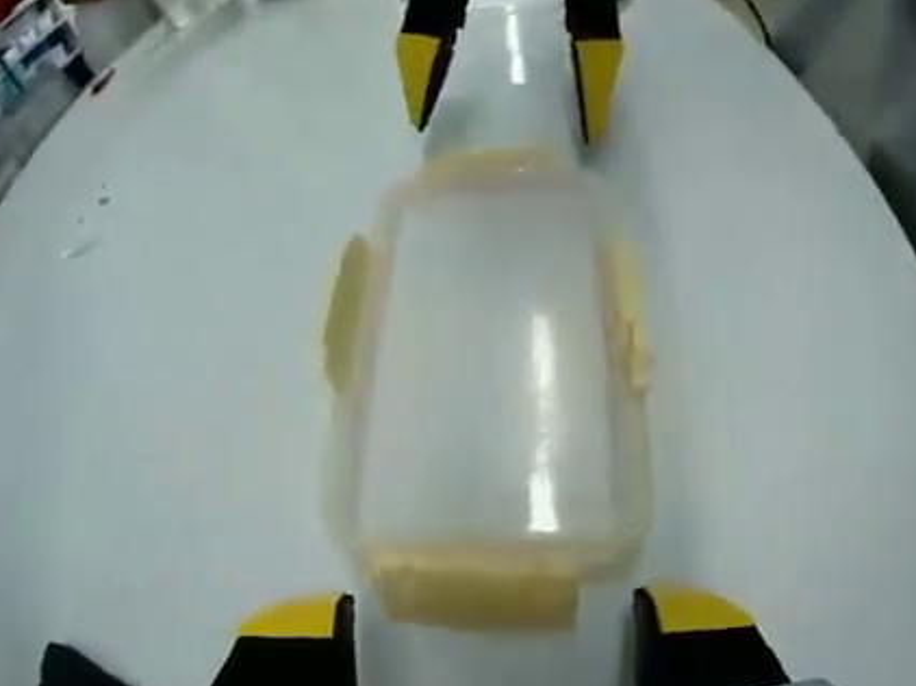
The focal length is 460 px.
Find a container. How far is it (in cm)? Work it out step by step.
Position in the image: (487, 348)
Edge pixels: (335, 389), (645, 389)
Span in the image = 645 − 335 = 310 px
True span ≈ 11.8 cm
Depth = focal length × true span / span in the image = 460 × 11.8 / 310 = 17.5 cm
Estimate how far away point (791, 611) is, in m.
0.12
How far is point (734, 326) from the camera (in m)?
0.17
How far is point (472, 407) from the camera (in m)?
0.17
